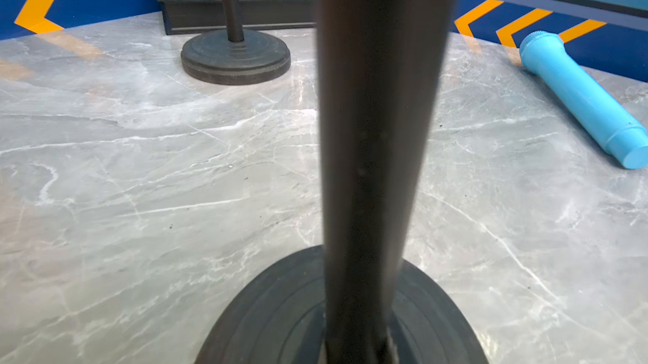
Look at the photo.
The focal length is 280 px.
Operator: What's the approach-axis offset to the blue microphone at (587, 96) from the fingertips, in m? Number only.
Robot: 0.222
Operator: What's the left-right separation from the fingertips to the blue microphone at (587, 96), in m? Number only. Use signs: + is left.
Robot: -0.235
